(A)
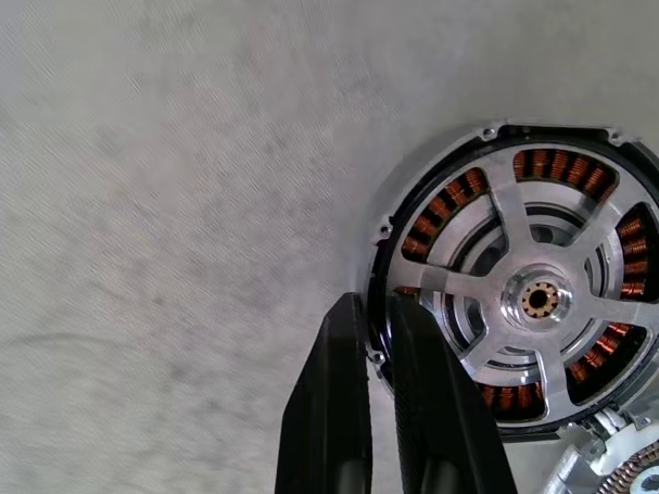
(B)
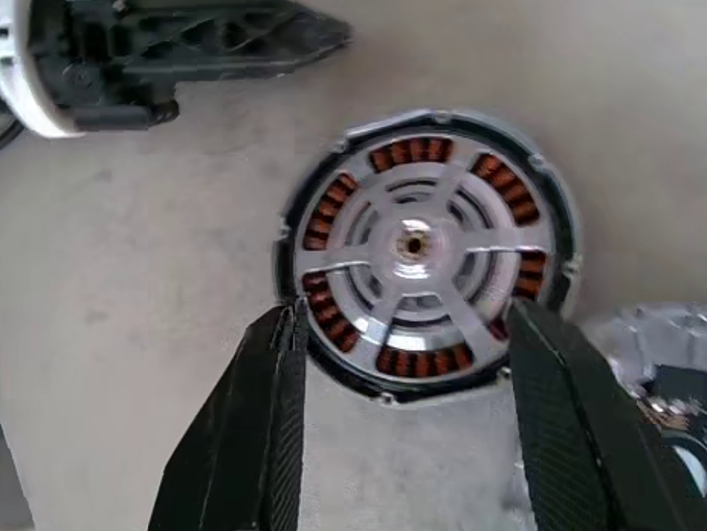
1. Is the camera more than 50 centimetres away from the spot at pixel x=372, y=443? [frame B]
no
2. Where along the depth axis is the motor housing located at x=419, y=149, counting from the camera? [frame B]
18.9 centimetres
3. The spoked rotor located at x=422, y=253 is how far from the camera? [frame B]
18.0 centimetres
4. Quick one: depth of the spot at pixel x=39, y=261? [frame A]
11.4 centimetres
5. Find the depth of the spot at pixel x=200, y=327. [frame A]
12.5 centimetres
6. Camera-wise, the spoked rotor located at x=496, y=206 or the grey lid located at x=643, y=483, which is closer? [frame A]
the spoked rotor
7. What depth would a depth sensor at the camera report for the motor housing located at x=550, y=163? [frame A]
9.9 centimetres
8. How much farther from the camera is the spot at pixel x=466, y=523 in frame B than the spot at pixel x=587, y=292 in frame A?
8.3 centimetres
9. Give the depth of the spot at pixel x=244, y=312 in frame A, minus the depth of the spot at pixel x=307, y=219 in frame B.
-6.7 centimetres
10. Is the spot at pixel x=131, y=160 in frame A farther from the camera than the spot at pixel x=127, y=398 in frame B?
no
